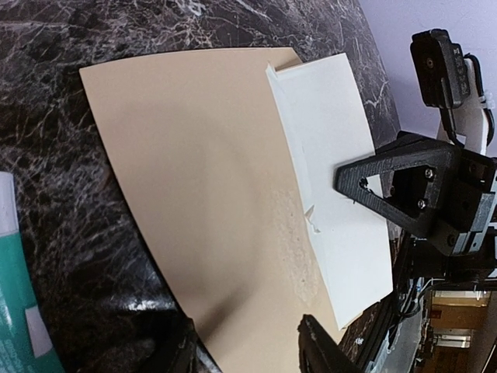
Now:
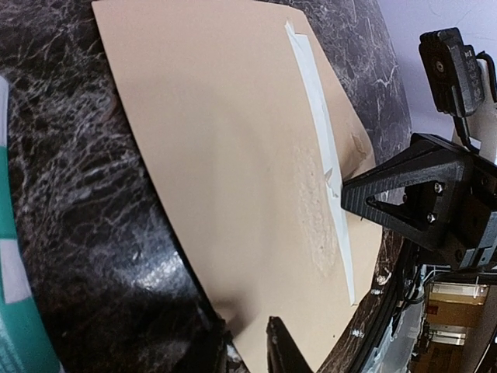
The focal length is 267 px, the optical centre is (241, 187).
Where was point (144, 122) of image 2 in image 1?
[135, 188]
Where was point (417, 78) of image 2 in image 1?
[408, 92]
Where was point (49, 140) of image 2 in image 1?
[53, 212]
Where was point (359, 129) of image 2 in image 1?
hidden
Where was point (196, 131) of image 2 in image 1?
[183, 191]
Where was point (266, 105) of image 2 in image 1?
[250, 154]
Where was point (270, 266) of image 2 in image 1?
[257, 301]
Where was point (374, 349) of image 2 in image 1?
[370, 362]
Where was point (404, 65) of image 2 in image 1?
[394, 80]
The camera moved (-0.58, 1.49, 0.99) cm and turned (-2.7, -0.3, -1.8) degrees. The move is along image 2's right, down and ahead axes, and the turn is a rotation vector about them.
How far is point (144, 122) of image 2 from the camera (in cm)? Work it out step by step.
Match in image 1: (135, 188)
Lens distortion: too large to triangulate
Depth ≈ 7.5 cm
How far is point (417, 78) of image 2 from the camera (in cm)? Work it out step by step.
Match in image 1: (408, 92)
Lens distortion: too large to triangulate
Depth ≈ 42.2 cm
